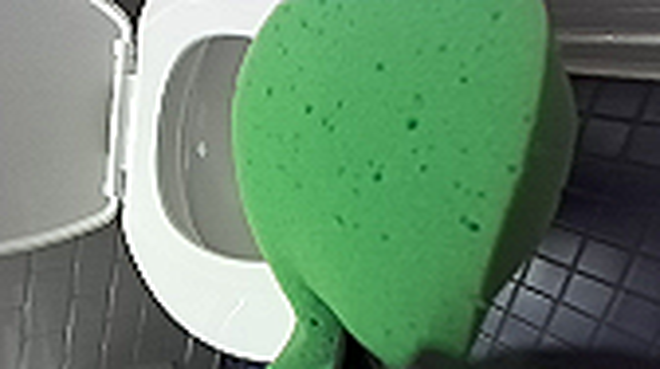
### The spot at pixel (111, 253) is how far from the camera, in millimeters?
811

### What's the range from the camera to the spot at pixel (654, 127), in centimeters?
41.0

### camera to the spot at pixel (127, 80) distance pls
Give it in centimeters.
44.0

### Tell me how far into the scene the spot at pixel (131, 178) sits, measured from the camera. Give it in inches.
17.8

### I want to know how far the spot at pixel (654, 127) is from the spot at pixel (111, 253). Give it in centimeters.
100.9

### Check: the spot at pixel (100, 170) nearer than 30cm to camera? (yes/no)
no

